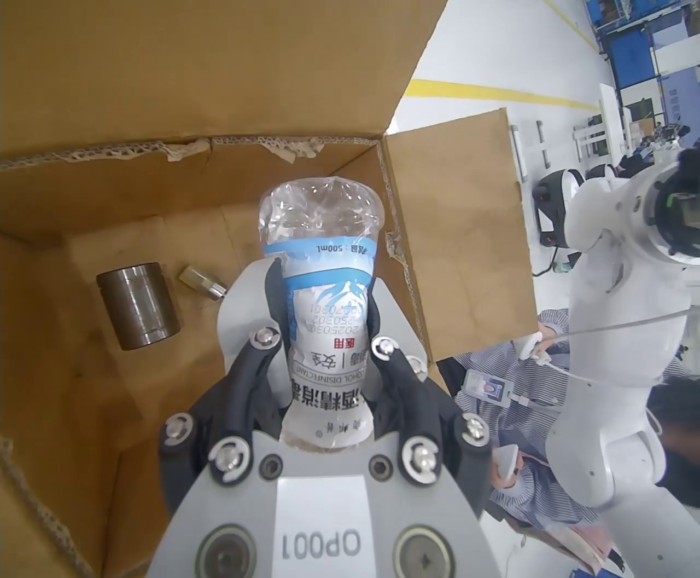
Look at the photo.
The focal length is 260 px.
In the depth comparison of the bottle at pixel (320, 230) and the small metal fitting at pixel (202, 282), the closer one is the bottle.
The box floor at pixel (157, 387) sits 0.271 m from the camera.
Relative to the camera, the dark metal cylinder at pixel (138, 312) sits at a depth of 0.222 m.
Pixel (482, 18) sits 2.005 m from the camera.
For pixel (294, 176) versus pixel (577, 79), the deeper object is pixel (577, 79).
